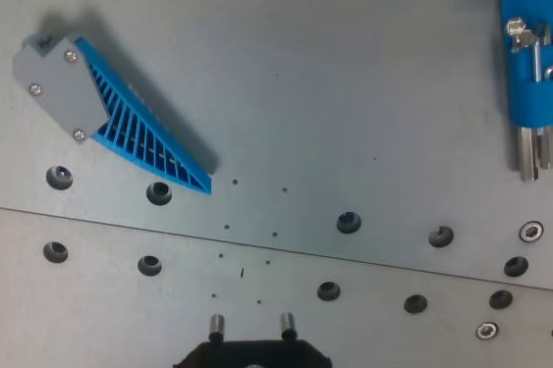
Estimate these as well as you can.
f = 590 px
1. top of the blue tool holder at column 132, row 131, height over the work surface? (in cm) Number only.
3.3
